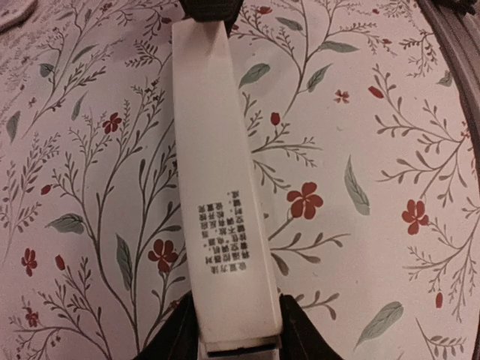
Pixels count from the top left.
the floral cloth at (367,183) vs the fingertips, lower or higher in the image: Higher.
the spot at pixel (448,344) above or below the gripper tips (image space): Below.
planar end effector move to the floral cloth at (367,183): 6.7 centimetres to the right, 3.2 centimetres up.
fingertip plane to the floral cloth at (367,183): 4.6 centimetres.
